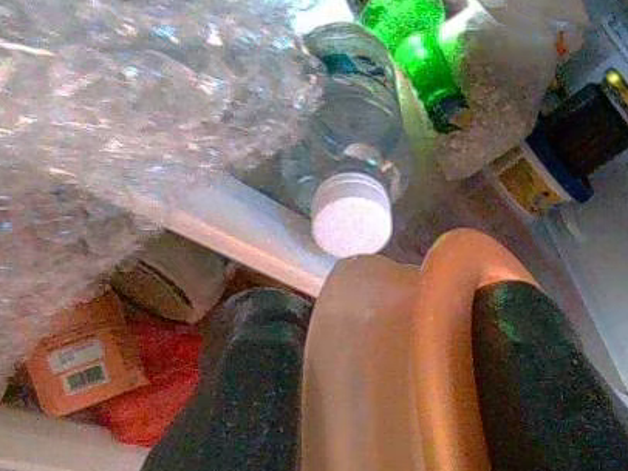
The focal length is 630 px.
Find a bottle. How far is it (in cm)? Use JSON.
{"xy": [345, 175], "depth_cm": 23.0}
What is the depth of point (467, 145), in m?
0.453
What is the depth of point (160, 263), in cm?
34.1
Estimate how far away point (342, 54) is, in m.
0.273
